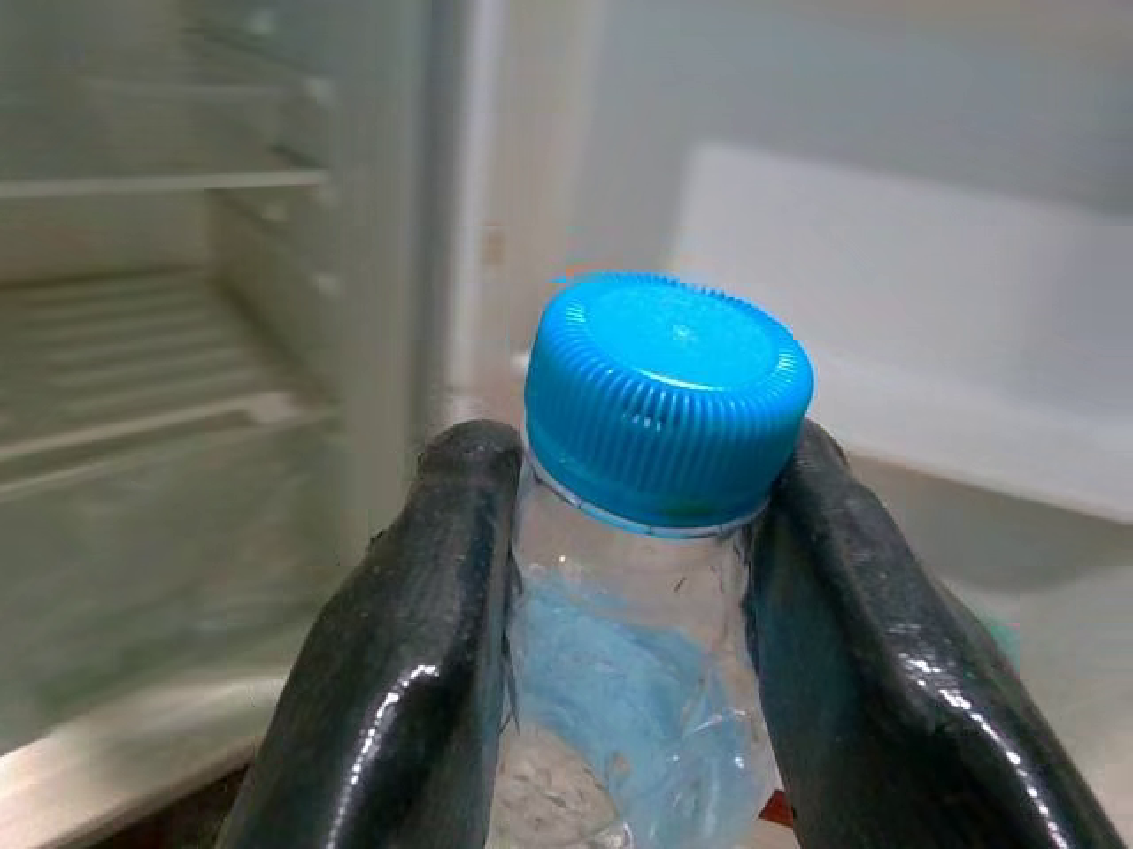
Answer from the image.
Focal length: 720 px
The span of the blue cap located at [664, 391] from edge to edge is 3.0 centimeters.
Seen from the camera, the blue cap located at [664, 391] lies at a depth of 6.9 centimeters.
